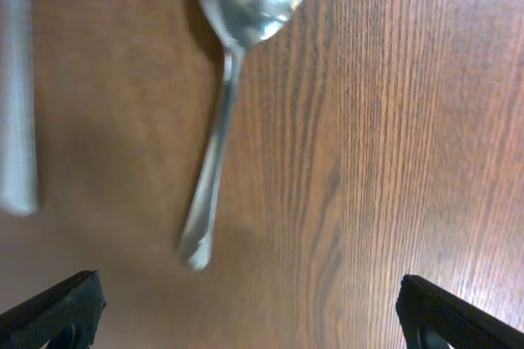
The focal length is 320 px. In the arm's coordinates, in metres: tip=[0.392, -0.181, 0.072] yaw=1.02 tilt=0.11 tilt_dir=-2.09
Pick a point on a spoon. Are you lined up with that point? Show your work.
Spoon: at (246, 20)
Where the gripper would land: (263, 180)
Offset right in the image: about -0.008 m
Offset up in the image: about 0.075 m
Image right, in the arm's axes = (cos(yaw), sin(yaw)) = (cos(1.02), sin(1.02)) = (0.523, 0.852)
Image up, in the arm's axes = (-sin(yaw), cos(yaw)) = (-0.852, 0.523)
Move = offset right * image right + offset up * image up = -0.008 * (0.523, 0.852) + 0.075 * (-0.852, 0.523) = (-0.068, 0.032) m
New position = tip + move = (0.392, -0.181) + (-0.068, 0.032) = (0.324, -0.149) m
Length of the move = sqrt((-0.068)^2 + 0.032^2) = 0.075 m
Lined up (within 0.02 m)? 0.075 >= 0.02, so no
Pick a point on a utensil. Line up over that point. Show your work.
Utensil: at (16, 166)
Where the gripper would land: (263, 180)
Offset right in the image: about -0.135 m
Offset up in the image: about 0.003 m
Image right, in the arm's axes = (cos(yaw), sin(yaw)) = (cos(1.02), sin(1.02)) = (0.523, 0.852)
Image up, in the arm's axes = (-sin(yaw), cos(yaw)) = (-0.852, 0.523)
Move = offset right * image right + offset up * image up = -0.135 * (0.523, 0.852) + 0.003 * (-0.852, 0.523) = (-0.073, -0.113) m
New position = tip + move = (0.392, -0.181) + (-0.073, -0.113) = (0.319, -0.294) m
Length of the move = sqrt((-0.073)^2 + (-0.113)^2) = 0.135 m
Lined up before the move (within 0.02 m)? 0.135 >= 0.02, so no
